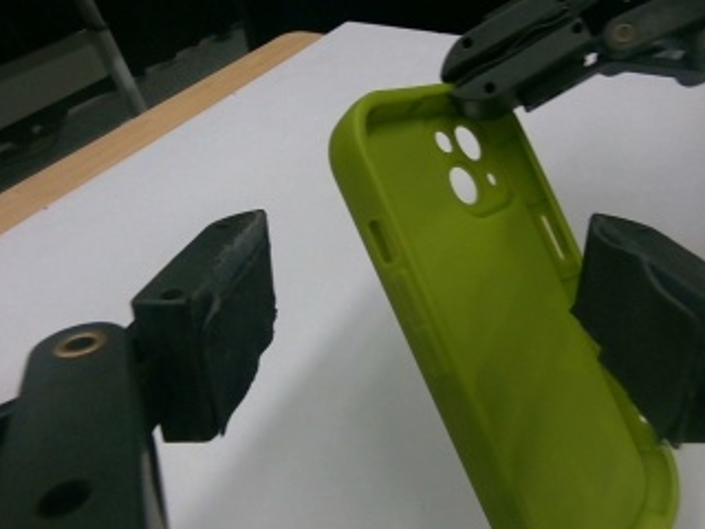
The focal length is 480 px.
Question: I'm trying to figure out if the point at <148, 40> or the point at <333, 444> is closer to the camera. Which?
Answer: The point at <333, 444>.

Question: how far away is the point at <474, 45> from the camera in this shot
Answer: 137 millimeters.

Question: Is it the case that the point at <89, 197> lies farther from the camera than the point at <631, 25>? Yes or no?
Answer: Yes.

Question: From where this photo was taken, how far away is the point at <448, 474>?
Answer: 194 millimeters.

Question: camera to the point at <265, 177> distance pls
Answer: 370 millimeters.

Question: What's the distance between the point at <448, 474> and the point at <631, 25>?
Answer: 171 millimeters.

